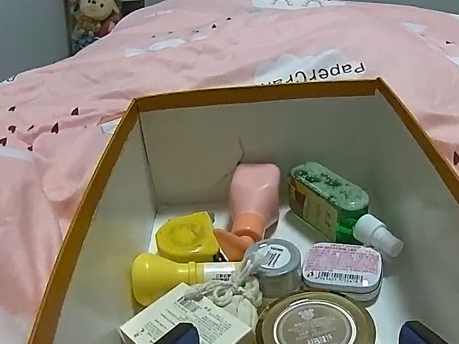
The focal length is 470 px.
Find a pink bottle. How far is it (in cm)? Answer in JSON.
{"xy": [256, 192], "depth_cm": 37.1}
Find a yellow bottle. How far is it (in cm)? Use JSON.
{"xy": [162, 278], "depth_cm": 30.6}
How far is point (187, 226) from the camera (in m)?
0.364
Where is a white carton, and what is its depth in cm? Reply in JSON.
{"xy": [215, 332], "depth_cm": 26.8}
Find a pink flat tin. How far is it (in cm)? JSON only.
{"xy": [343, 266], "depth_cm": 32.7}
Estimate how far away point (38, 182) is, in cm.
34.4
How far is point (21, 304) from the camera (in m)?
0.244
